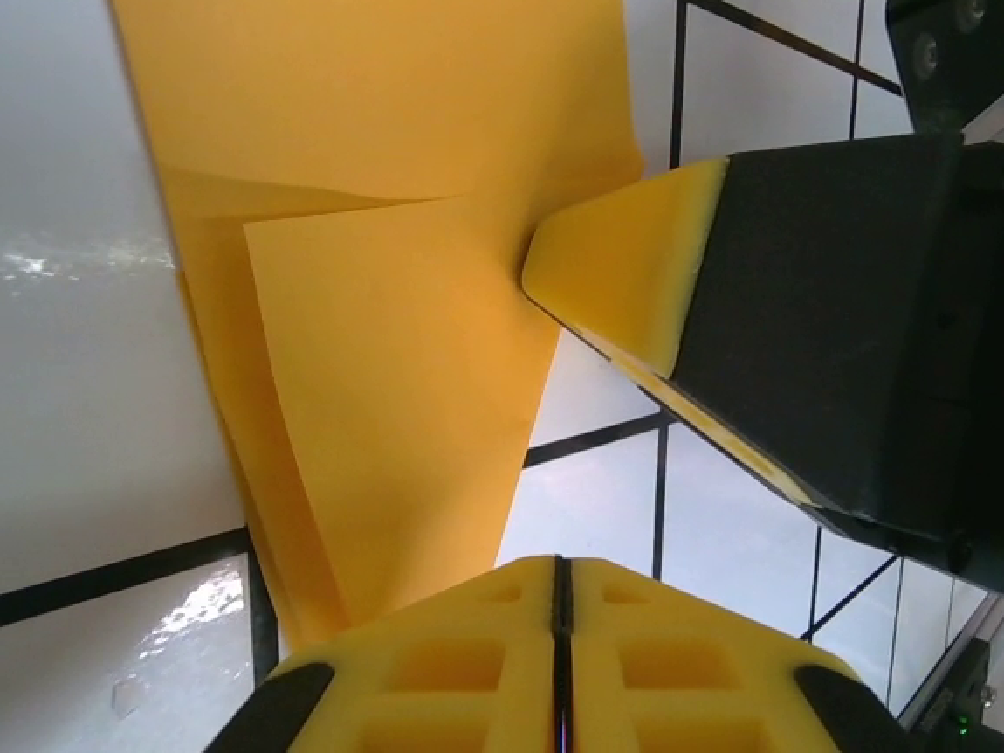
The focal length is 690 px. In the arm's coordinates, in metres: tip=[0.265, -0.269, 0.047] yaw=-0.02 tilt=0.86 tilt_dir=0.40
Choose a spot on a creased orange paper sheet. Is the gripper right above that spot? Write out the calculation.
Creased orange paper sheet: pixel (376, 93)
Spot straight below the gripper: (407, 516)
Gap right in the image ≈ -0.003 m
Gap up in the image ≈ 0.070 m
Image right, in the arm's axes = (cos(yaw), sin(yaw)) = (cos(-0.02), sin(-0.02)) = (1.000, -0.020)
Image up, in the arm's axes = (-sin(yaw), cos(yaw)) = (0.020, 1.000)
Move = gap right × image right + gap up × image up = -0.003 × (1.000, -0.020) + 0.070 × (0.020, 1.000) = (-0.002, 0.070) m
Target = tip + move = (0.265, -0.269) + (-0.002, 0.070) = (0.263, -0.199) m
Length of the move = √((-0.002)² + 0.070²) = 0.070 m
Lined up (within 0.02 m)? 0.070 ≥ 0.02, so no
